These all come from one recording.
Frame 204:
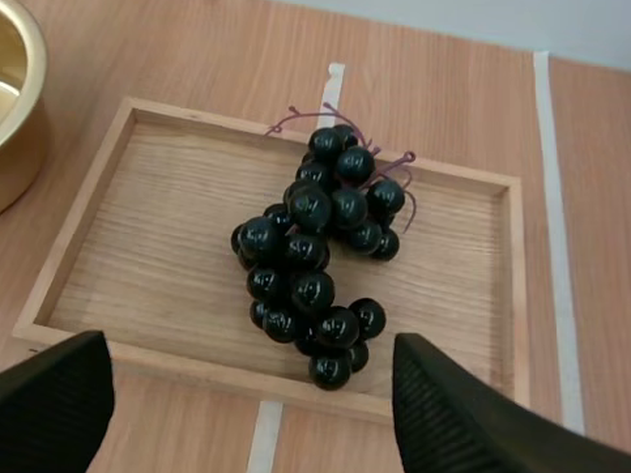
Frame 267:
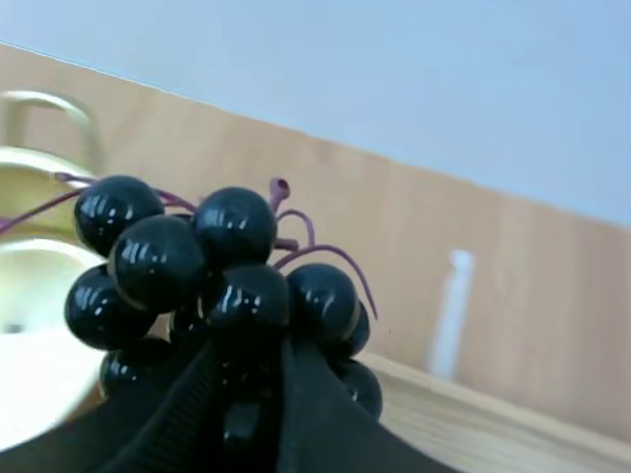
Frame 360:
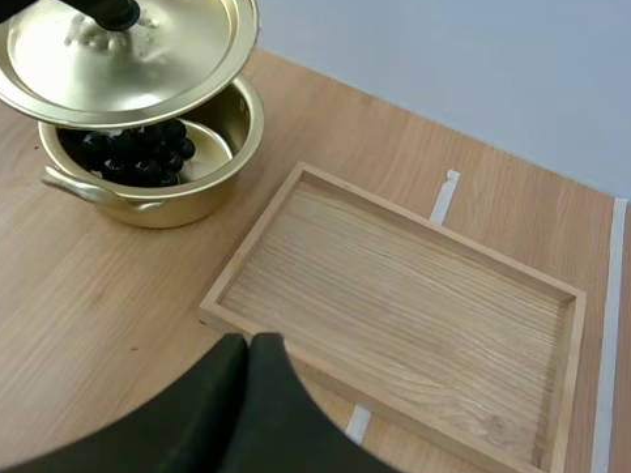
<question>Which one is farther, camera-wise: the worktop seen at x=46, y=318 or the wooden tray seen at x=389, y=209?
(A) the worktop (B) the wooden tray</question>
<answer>B</answer>
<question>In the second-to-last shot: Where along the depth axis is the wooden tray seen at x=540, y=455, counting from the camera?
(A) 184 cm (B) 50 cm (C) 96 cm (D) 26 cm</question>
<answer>D</answer>
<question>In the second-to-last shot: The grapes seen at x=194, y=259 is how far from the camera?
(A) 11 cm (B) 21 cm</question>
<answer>A</answer>
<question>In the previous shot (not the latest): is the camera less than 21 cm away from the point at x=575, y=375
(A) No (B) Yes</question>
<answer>A</answer>
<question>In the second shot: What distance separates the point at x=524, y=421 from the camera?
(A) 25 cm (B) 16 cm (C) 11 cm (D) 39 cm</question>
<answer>A</answer>
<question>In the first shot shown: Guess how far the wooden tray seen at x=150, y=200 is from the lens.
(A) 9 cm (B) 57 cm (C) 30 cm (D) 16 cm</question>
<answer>C</answer>
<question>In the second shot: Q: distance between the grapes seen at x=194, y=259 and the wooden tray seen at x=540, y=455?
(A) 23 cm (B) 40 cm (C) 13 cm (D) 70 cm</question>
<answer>A</answer>
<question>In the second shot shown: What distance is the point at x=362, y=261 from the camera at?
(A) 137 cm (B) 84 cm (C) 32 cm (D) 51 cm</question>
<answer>C</answer>
